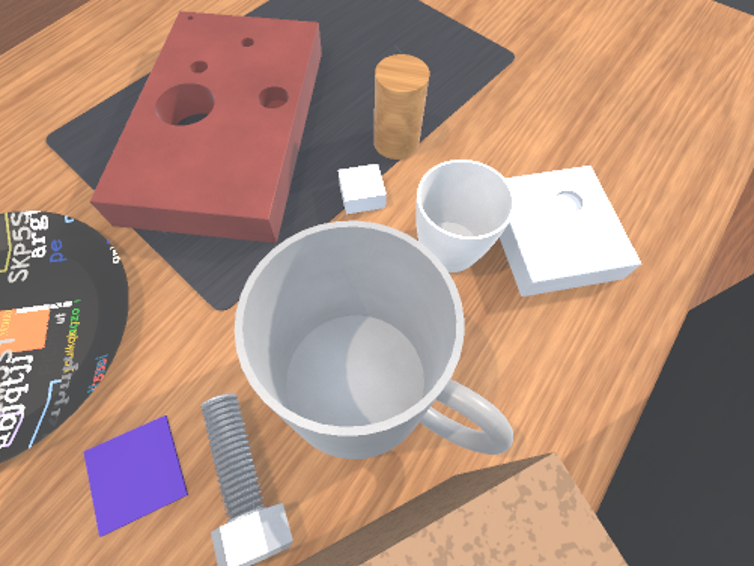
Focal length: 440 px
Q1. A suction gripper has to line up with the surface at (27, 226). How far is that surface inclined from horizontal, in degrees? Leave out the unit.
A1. 23

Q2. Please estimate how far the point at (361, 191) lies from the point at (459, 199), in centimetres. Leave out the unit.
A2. 6.6

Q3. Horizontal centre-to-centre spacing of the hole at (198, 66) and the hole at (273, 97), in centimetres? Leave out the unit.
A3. 6.7

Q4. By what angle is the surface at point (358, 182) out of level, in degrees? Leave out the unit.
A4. 0

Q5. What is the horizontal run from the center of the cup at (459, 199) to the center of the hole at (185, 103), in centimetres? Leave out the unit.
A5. 21.2

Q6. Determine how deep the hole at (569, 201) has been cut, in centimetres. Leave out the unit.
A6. 0.3

